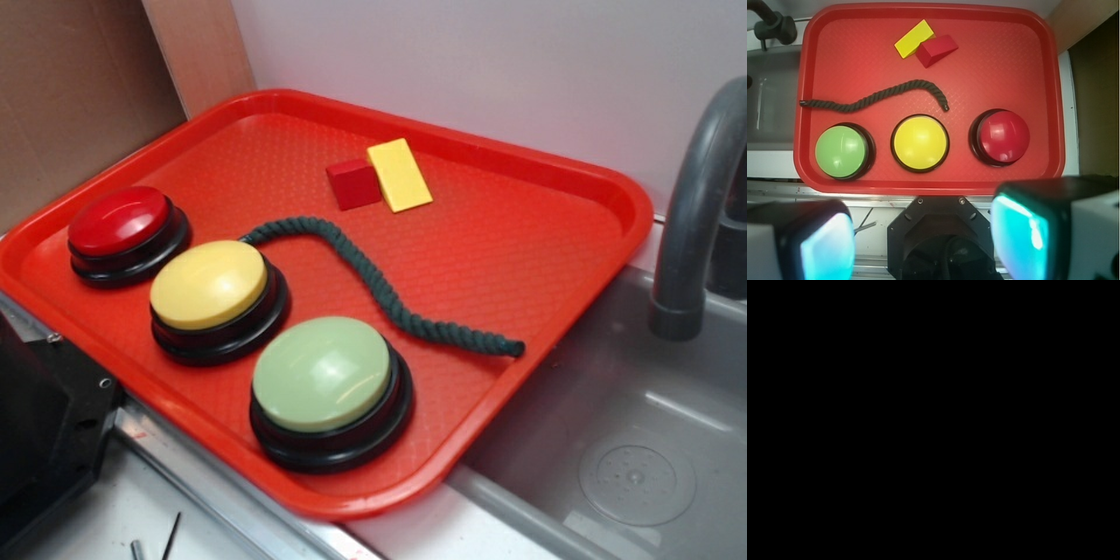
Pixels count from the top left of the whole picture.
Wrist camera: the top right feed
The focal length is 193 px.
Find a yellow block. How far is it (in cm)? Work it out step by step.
Location: (913, 39)
Edge pixels: (898, 52), (929, 26)
Apparent span = √((929 - 898)² + (52 - 26)²) = 40 px
Real span ≈ 6.3 cm
Distance from the camera = focal length × real span / apparent span = 193 × 6.3 / 40 = 30.4 cm
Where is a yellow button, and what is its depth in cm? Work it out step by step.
Location: (920, 143)
Edge pixels: (891, 143), (948, 143)
Apparent span = 948 - 891 = 57 px
Real span ≈ 7.9 cm
Distance from the camera = focal length × real span / apparent span = 193 × 7.9 / 57 = 26.7 cm
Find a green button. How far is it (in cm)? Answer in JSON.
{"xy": [842, 152], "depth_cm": 25.9}
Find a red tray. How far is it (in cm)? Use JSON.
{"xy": [1009, 53], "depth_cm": 31.1}
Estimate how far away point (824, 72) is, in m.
0.302
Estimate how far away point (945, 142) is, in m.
0.265
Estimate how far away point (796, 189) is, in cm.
29.3
